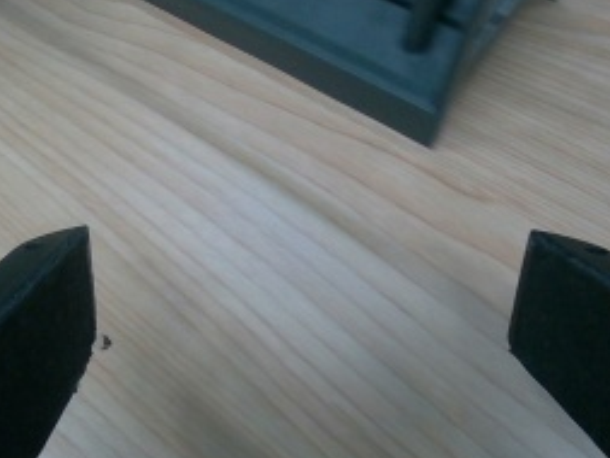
### Where along the depth axis is the spot at (22, 194), counting from the camera?
15.1 centimeters.

### What distance separates the spot at (442, 372) from the spot at (121, 425)?
About 7.6 centimeters apart.

### Work out how far the spot at (68, 302) is from the spot at (413, 413).
~8.1 centimeters

